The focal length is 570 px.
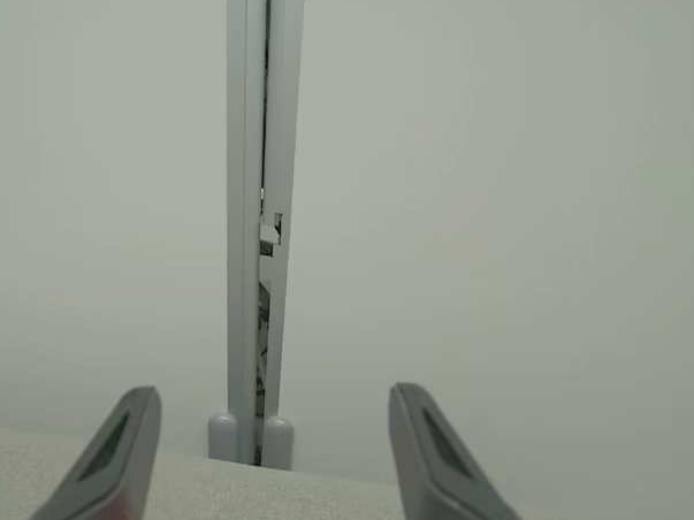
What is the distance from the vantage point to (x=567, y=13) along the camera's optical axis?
1.890ft

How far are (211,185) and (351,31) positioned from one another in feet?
0.679

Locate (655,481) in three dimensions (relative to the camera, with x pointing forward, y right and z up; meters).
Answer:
(0.697, 0.370, -0.267)

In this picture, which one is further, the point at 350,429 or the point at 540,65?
the point at 350,429

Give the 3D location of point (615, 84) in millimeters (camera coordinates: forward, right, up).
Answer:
(587, 244, 158)

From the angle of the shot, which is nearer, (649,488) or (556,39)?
(556,39)

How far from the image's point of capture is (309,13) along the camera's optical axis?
591 mm

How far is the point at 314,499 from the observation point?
1.293 ft

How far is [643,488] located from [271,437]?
0.460m

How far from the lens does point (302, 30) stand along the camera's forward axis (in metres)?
0.595

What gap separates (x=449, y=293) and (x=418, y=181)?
12.8 cm

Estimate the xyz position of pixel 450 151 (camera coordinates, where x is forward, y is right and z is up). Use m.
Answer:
(0.614, 0.101, 0.107)

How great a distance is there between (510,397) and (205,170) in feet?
1.429

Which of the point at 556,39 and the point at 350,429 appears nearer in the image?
the point at 556,39

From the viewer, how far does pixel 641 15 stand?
572mm

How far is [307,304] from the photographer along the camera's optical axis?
2.186ft

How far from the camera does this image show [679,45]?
1.888 ft

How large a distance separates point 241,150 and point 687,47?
42.3 cm

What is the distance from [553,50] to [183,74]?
356 mm

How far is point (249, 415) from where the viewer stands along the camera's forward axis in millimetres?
702

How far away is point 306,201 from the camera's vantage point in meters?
0.638
